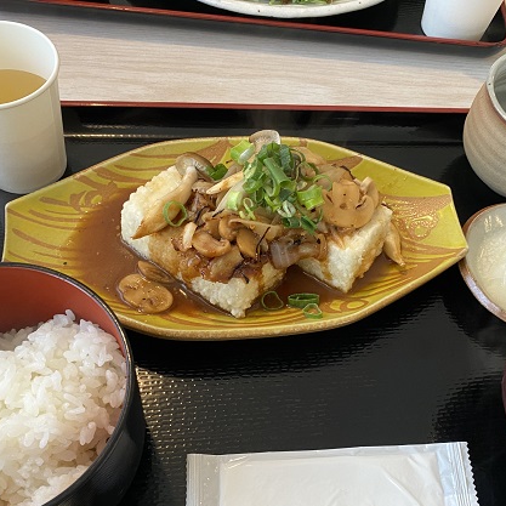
Based on the photo, the length of the yellow ceramic plate is estimated at 235 mm.
Looking at the yellow ceramic plate and the wet wipe packet, what sits nearer the lens is the wet wipe packet.
